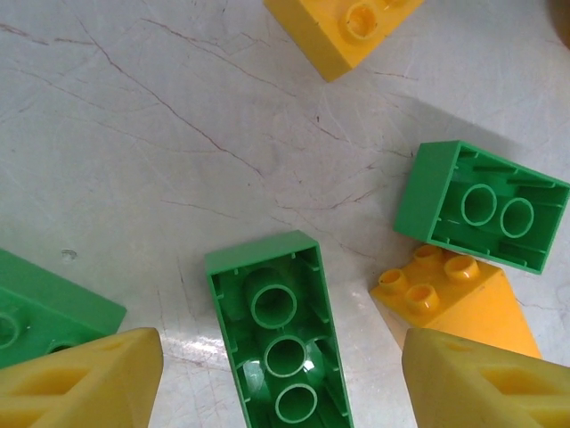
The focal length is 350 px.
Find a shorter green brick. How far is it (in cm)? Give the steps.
Location: (481, 205)
Edges: (409, 180), (557, 230)
Size in the image = sqrt((557 - 409)^2 + (230 - 180)^2) = 156 px
Real size ≈ 5.1 cm
Depth = focal length * real size / size in the image = 350 * 5.1 / 156 = 11.4 cm
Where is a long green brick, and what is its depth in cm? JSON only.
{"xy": [278, 325], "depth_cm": 9.8}
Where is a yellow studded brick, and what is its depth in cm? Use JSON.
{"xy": [450, 299], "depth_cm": 10.3}
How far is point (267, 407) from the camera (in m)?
0.116
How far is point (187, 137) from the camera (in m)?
0.106
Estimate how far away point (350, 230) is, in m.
0.123
